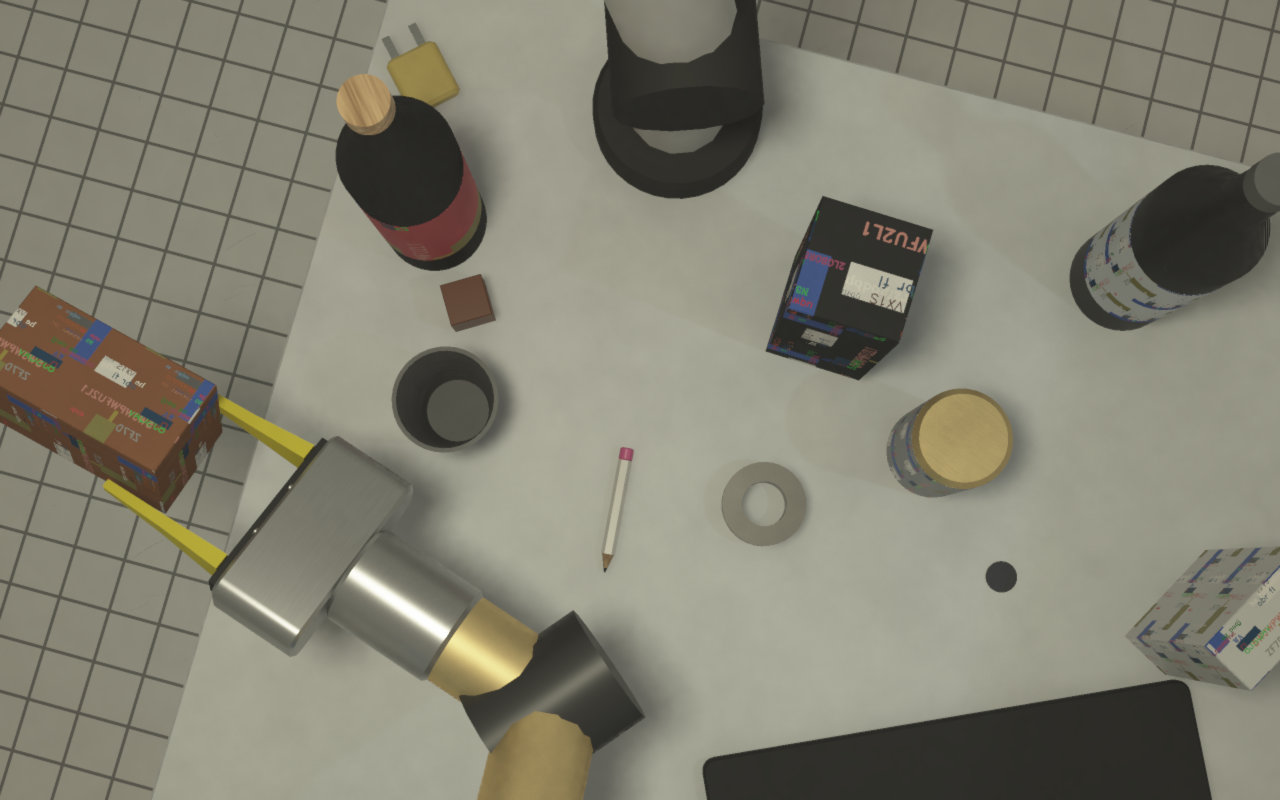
Question: For this photo, is the box @ (x=104, y=399) or the cup @ (x=445, y=399) closer to the camera?
Answer: the box

Question: Work out how far the box @ (x=104, y=399) is from the cup @ (x=445, y=399). [cm]
Answer: ~28.1 cm

Question: Looking at this photo, what's the depth of the bottle @ (x=408, y=175)? [cm]
Answer: ~96.9 cm

Question: Work out how far point (x=9, y=307) is from the camera's viewpoint. [cm]
Answer: ~188.2 cm

Question: Depth reading at point (x=521, y=554)? [cm]
Answer: ~116.0 cm

Question: What distance separates point (x=521, y=554) from the bottle @ (x=408, y=175)? [cm]
Answer: ~31.7 cm

Question: Between point (x=934, y=485) and point (x=841, y=37), what's the distance? [cm]
Answer: ~97.7 cm

